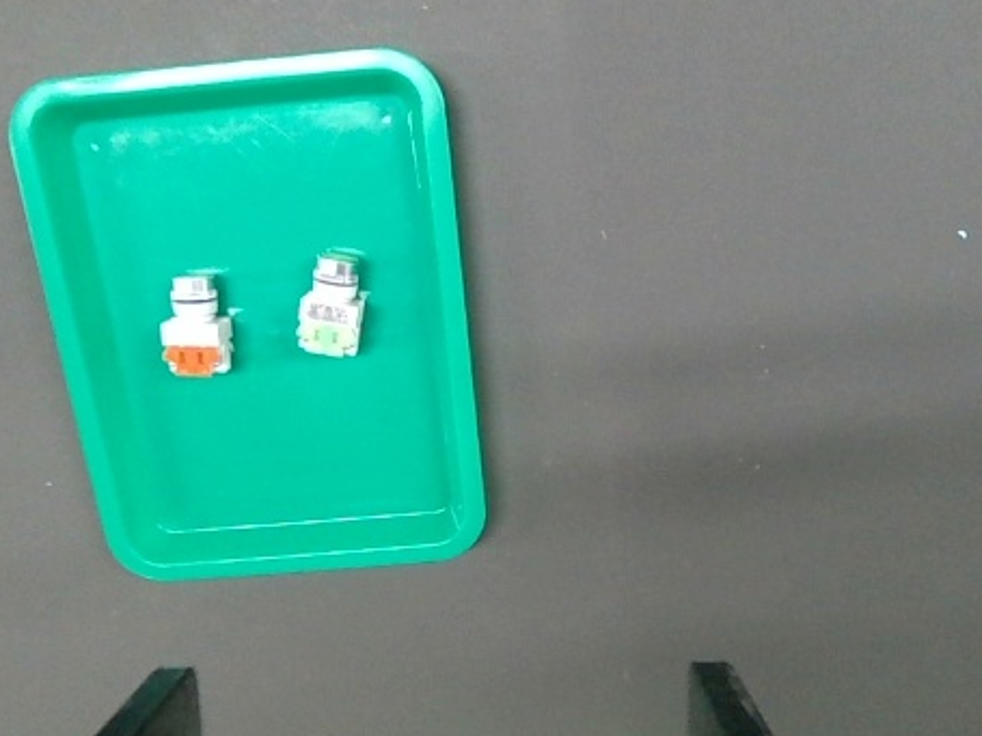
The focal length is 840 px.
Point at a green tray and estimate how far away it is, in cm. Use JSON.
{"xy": [294, 460], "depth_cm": 58.8}
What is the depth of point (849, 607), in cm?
62.1
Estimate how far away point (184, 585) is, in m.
0.617
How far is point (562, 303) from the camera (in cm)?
55.5
